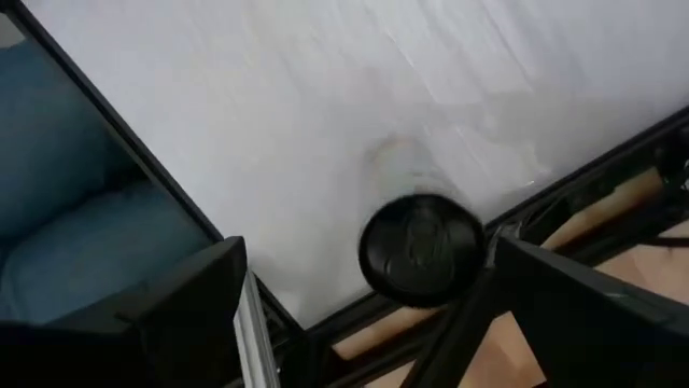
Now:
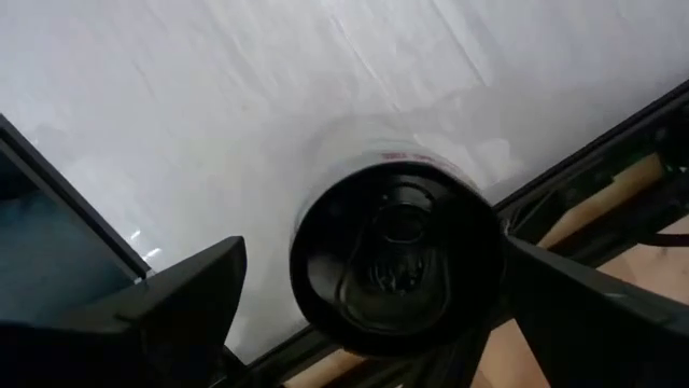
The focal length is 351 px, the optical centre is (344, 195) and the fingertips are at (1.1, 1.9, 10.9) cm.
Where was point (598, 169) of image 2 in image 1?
[601, 181]
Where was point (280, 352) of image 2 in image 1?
[331, 321]
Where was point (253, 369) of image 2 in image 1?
[310, 334]
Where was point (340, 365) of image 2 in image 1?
[379, 335]
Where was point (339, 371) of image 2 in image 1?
[377, 340]
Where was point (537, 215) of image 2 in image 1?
[548, 216]
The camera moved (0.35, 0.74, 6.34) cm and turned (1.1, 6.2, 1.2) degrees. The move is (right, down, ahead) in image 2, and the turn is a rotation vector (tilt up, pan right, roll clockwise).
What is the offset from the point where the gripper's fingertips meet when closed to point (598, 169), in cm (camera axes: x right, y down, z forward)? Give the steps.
In image 1: (601, 181)
Lens distortion: small
Corrected for the turn = (601, 181) rotated by (-1.1, -6.2, -1.2) degrees = (546, 184)
Shift in x = 546 - 598 = -52 px
Pixels from centre = 546 - 344 = 202 px
Depth = (focal length * move right - pixels from centre * move ahead) / shift = (351 * 0.35 - 202 * 6.34) / (-52) = (122.85 - 1280.68) / (-52) = -1157.83 / (-52) = 22.3 cm
Right of the camera ~ 16.4 cm
Down from the camera ~ -1.6 cm
From the fingertips = (right, down, depth) - fingertips = (16.4, -1.6, 22.3) - (1.1, 1.9, 10.9) = (15.3, -3.5, 11.4) cm
Would the fingertips close on that exact spot? no
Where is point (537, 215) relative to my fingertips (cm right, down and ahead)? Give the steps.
In image 1: (548, 216)
Lens distortion: small
Corrected for the turn = (548, 216) rotated by (-1.1, -6.2, -1.2) degrees = (501, 218)
Shift in x = 501 - 537 = -36 px
Pixels from centre = 501 - 344 = 157 px
Depth = (focal length * move right - pixels from centre * move ahead) / shift = (351 * 0.35 - 157 * 6.34) / (-36) = (122.85 - 995.38) / (-36) = -872.53 / (-36) = 24.2 cm
Right of the camera ~ 13.5 cm
Down from the camera ~ 1.4 cm
From the fingertips = (right, down, depth) - fingertips = (13.5, 1.4, 24.2) - (1.1, 1.9, 10.9) = (12.4, -0.5, 13.3) cm
Would the fingertips close on that exact spot? no
